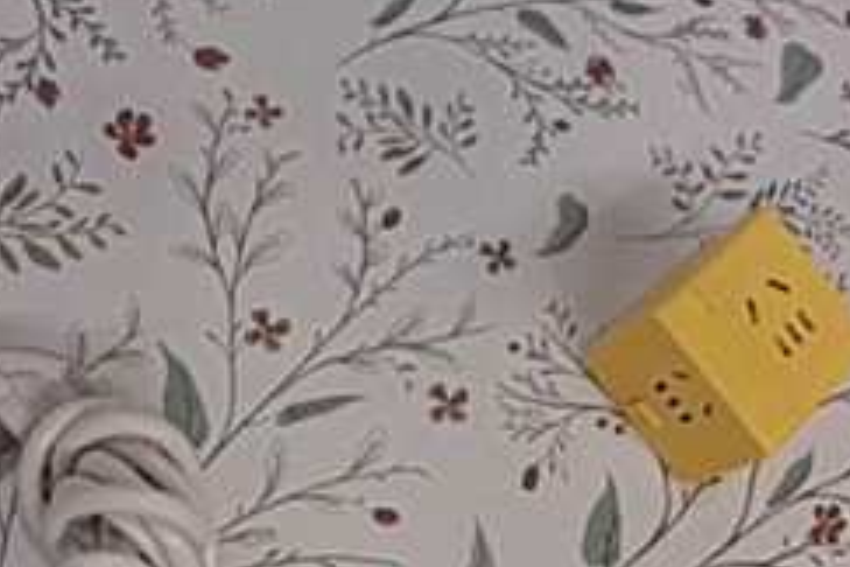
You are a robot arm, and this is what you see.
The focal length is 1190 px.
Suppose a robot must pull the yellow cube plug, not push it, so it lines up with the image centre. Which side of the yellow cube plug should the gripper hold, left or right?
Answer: Left.
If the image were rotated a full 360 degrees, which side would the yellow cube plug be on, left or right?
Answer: Right.
